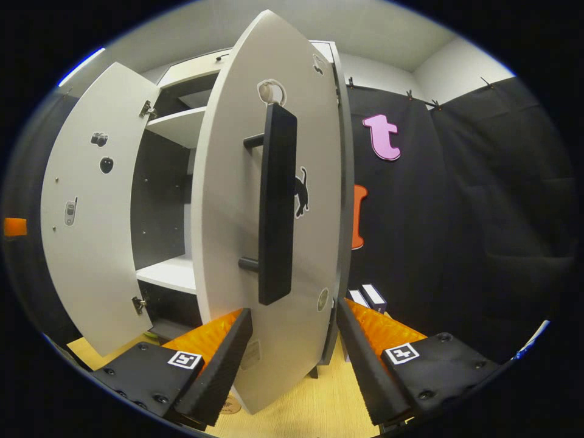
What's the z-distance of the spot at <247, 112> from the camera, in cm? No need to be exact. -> 13cm
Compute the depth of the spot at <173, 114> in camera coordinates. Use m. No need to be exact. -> 0.34m
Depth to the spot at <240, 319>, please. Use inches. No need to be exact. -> 5in
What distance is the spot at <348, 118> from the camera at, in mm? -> 292mm
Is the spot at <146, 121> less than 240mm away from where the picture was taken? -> no
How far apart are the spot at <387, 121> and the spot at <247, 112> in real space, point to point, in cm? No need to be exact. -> 89cm
